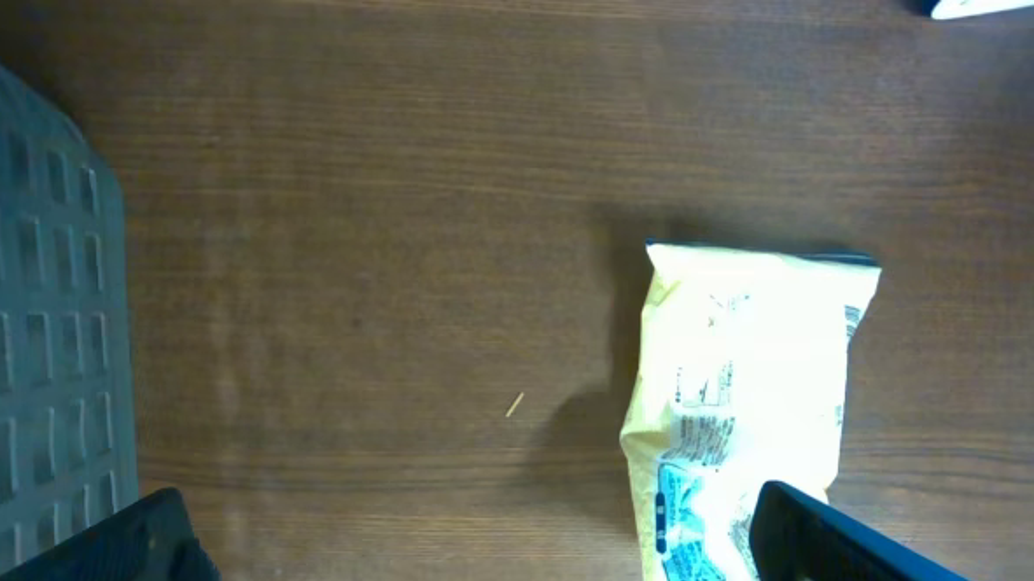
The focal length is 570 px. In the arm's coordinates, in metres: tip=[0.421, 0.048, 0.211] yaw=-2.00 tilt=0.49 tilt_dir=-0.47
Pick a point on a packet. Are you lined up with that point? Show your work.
Packet: pixel (751, 314)
Going straight down, the gripper lands at: (465, 389)
Offset right in the picture ≈ 0.147 m
Offset up in the picture ≈ 0.043 m
Picture right, in the arm's axes = (cos(yaw), sin(yaw)) = (cos(-2.00), sin(-2.00)) = (-0.416, -0.909)
Picture up, in the arm's axes = (-sin(yaw), cos(yaw)) = (0.909, -0.416)
Move = offset right × picture right + offset up × picture up = 0.147 × (-0.416, -0.909) + 0.043 × (0.909, -0.416) = (-0.022, -0.152) m
Goal = tip + move = (0.421, 0.048) + (-0.022, -0.152) = (0.399, -0.104) m
Distance to move = √((-0.022)² + (-0.152)²) = 0.154 m
Lined up (within 0.02 m)? 0.154 ≥ 0.02, so no
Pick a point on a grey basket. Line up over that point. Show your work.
Grey basket: pixel (25, 440)
Going straight down, the gripper lands at: (465, 389)
Offset right in the picture ≈ -0.170 m
Offset up in the picture ≈ -0.012 m
Picture right, in the arm's axes = (cos(yaw), sin(yaw)) = (cos(-2.00), sin(-2.00)) = (-0.416, -0.909)
Picture up, in the arm's axes = (-sin(yaw), cos(yaw)) = (0.909, -0.416)
Move = offset right × picture right + offset up × picture up = -0.170 × (-0.416, -0.909) + (-0.012) × (0.909, -0.416) = (0.060, 0.160) m
Goal = tip + move = (0.421, 0.048) + (0.060, 0.160) = (0.481, 0.208) m
Distance to move = √(0.060² + 0.160²) = 0.171 m
Lined up already (within 0.02 m)? 0.171 ≥ 0.02, so no
